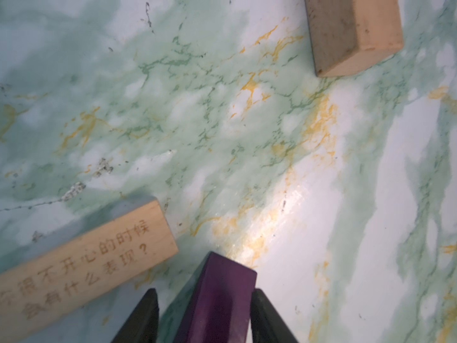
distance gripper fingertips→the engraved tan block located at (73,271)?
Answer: It's 5.5cm.
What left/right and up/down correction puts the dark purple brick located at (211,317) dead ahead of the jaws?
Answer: 0.5cm right and 0.8cm down, then it's aligned.
